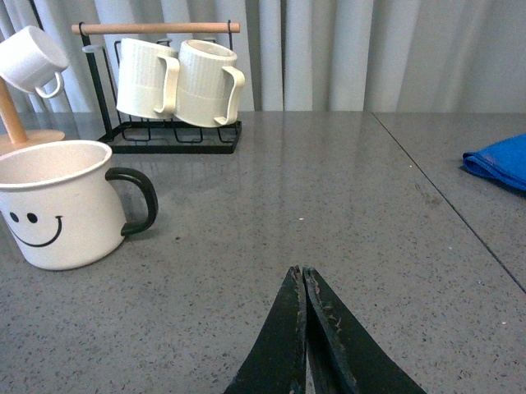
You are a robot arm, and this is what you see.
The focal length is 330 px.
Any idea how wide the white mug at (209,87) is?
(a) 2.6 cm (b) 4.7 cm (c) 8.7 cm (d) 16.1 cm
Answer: c
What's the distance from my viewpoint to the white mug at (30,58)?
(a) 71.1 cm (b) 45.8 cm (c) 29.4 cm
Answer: b
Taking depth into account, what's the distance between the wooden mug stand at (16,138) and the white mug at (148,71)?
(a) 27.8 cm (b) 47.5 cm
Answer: a
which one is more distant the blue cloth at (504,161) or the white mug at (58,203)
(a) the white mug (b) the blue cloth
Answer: b
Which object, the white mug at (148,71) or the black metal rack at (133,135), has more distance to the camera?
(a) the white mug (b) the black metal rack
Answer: b
